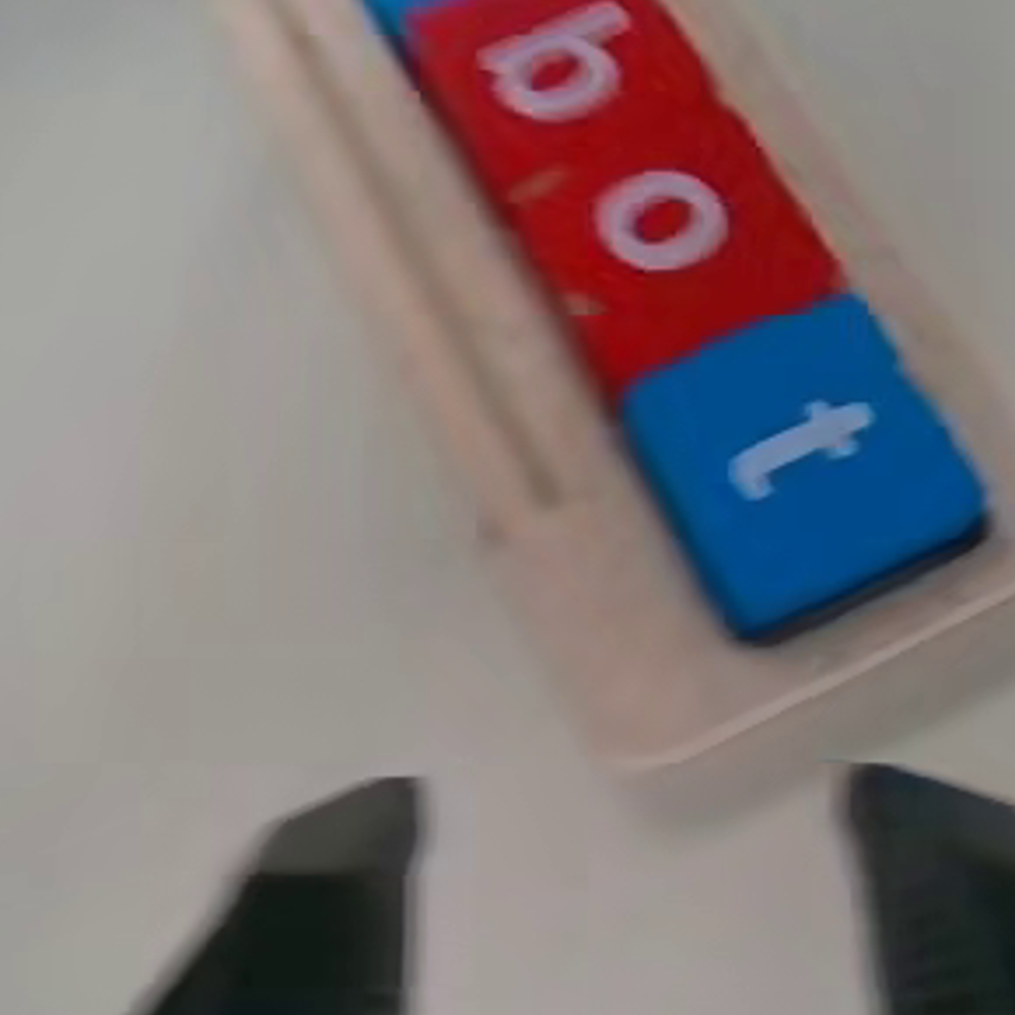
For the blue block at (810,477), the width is 1.3 inches.
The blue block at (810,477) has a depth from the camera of 5.9 inches.
